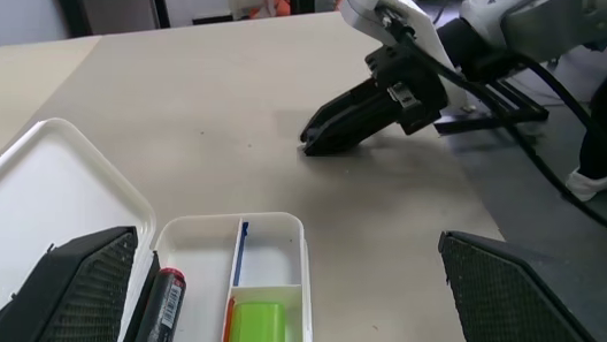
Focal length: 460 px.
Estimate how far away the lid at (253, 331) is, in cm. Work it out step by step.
Physical span: about 2.6 cm
Edge pixels: (232, 331), (285, 332)
Span in the image = sqrt((285 - 232)^2 + (332 - 331)^2) = 53 px
Depth = focal length * physical span / span in the image = 460 * 2.6 / 53 = 22.6 cm
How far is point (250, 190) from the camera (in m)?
0.336
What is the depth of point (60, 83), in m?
0.574
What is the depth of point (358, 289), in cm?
24.9
